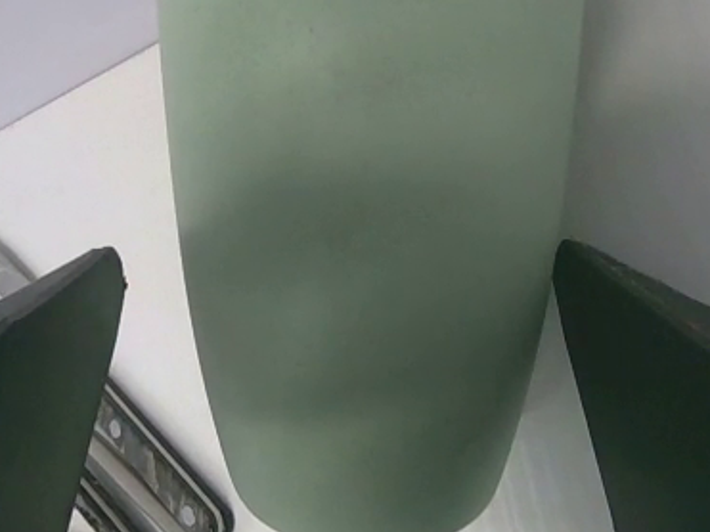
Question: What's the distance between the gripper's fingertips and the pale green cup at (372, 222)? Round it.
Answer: Approximately 4 cm.

